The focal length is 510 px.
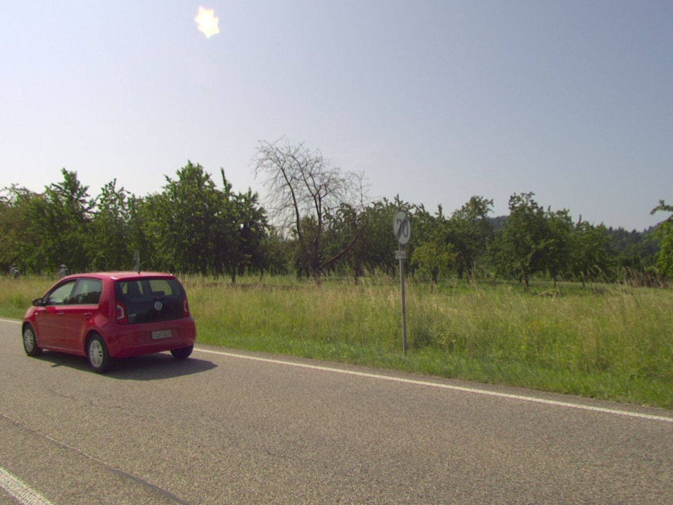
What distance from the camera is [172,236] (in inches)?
1259

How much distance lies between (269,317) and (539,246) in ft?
109

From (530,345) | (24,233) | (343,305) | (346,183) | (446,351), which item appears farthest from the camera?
(24,233)

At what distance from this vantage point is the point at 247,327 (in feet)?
21.9

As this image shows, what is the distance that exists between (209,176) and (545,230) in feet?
80.8

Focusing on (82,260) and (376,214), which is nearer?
(82,260)

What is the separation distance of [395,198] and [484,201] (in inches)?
544

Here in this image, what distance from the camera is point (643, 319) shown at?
8930 millimetres

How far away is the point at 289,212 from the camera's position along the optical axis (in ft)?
109

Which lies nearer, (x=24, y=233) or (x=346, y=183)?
(x=346, y=183)

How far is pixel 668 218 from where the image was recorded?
64.3ft

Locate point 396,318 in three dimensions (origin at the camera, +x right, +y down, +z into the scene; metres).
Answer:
(1.22, 1.34, 10.66)

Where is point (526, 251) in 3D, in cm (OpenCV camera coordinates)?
(1428, -8, 3947)

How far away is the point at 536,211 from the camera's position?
38.1 meters

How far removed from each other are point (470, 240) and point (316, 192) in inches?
545

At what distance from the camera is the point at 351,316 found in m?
11.5

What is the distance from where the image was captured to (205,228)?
32.1 meters

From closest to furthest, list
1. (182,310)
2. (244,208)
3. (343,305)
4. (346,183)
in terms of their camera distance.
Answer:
(182,310)
(343,305)
(346,183)
(244,208)

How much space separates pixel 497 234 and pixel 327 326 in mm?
30824

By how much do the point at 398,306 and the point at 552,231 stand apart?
1207 inches

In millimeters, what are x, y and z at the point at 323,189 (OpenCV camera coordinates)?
(-930, -4226, 35204)

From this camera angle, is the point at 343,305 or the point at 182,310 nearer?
the point at 182,310

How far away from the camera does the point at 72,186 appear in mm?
38548
